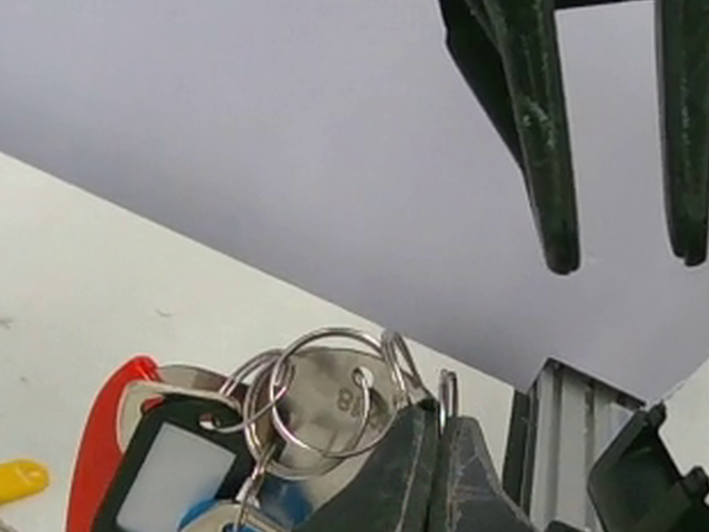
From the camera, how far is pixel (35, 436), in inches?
18.9
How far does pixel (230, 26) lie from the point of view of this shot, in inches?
27.1
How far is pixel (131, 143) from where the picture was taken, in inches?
29.2
